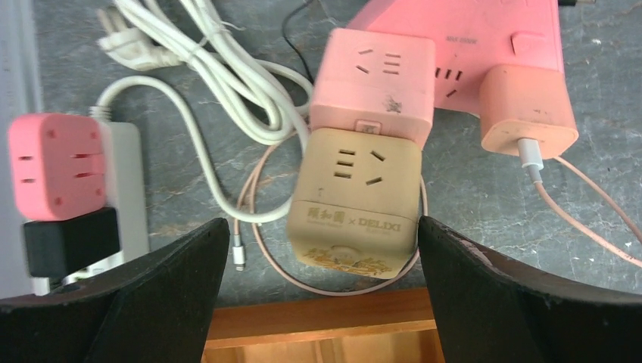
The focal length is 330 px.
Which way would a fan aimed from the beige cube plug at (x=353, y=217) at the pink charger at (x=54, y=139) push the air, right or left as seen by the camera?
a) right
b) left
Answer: b
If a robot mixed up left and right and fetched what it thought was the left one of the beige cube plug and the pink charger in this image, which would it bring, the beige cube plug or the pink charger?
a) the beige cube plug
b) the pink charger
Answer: a
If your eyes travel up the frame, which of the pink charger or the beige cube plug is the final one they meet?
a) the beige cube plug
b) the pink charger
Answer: b
